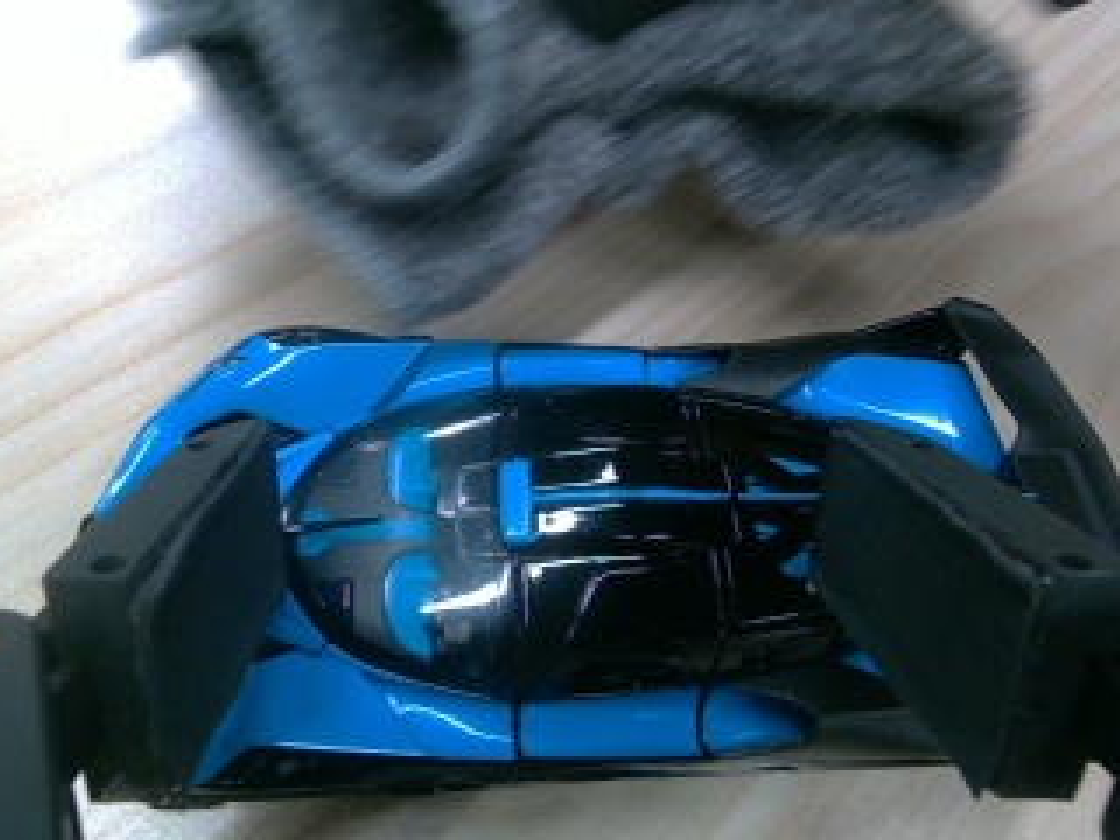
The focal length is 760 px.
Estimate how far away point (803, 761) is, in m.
0.09
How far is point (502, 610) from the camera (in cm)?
8.6
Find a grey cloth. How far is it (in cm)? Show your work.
Position in the image: (614, 96)
Edges: (271, 161), (1006, 161)
Apparent size = 1006 − 271 = 735 px
Real size ≈ 12.5 cm
Depth = focal length × real size / apparent size = 760 × 12.5 / 735 = 12.9 cm
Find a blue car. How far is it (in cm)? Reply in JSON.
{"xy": [551, 621], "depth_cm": 8.5}
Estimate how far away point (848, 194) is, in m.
0.13
